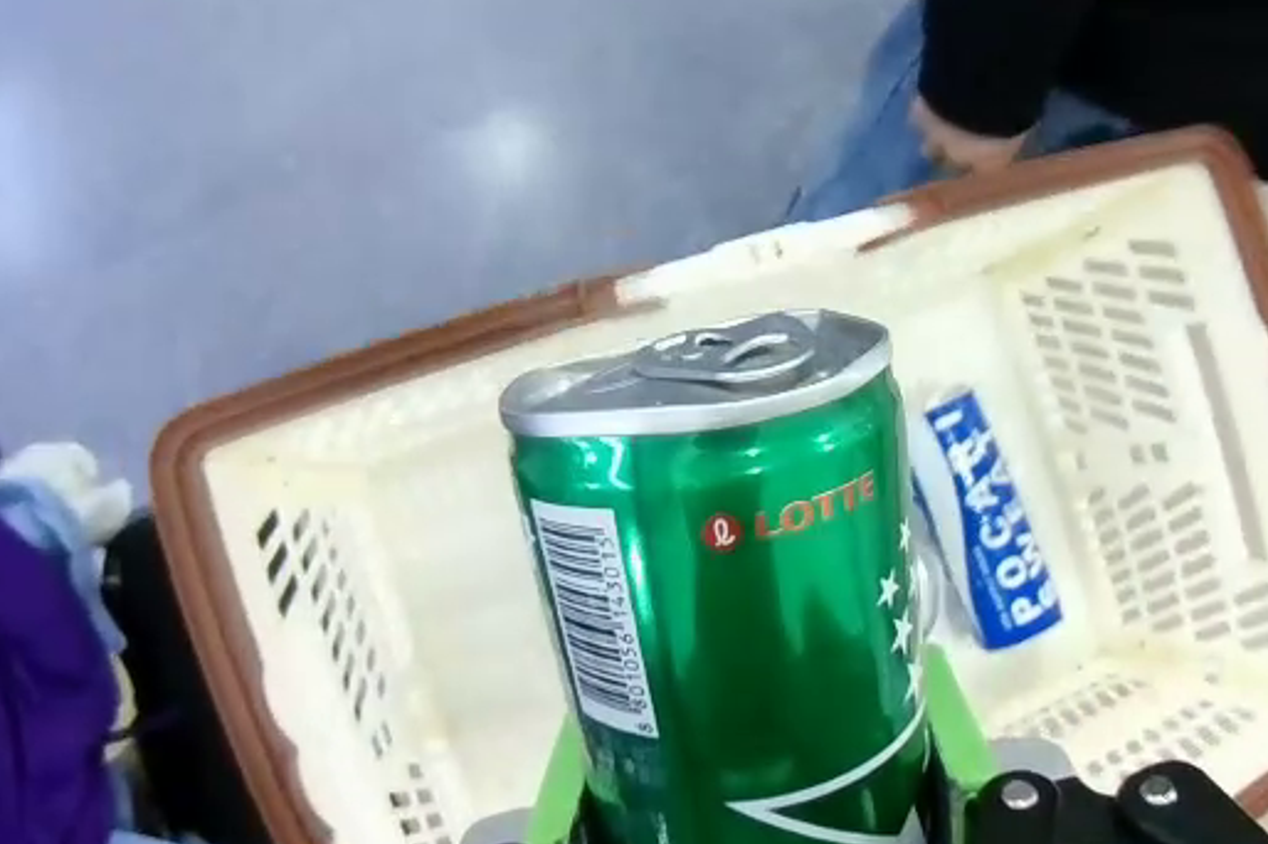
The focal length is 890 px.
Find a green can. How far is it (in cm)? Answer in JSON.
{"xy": [728, 642], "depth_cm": 9.7}
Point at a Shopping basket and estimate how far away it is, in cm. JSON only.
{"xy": [1210, 541], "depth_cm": 36.5}
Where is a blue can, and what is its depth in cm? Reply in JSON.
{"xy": [988, 519], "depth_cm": 42.1}
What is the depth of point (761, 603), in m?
0.096
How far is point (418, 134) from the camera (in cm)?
130.3
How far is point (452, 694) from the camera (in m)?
0.417
